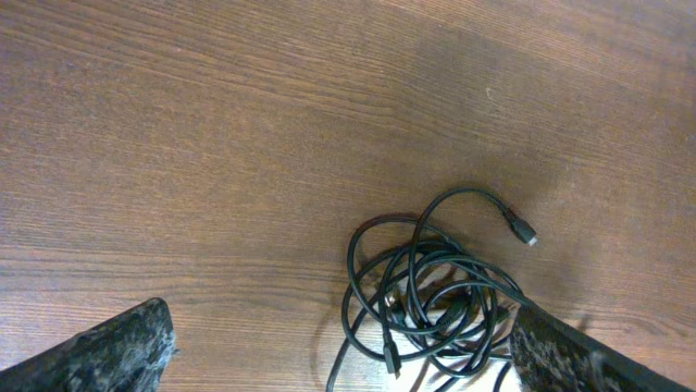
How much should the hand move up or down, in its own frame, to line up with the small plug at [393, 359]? Down by 6.6 inches
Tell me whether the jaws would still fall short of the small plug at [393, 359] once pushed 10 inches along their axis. No
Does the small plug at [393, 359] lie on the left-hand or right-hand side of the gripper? Right
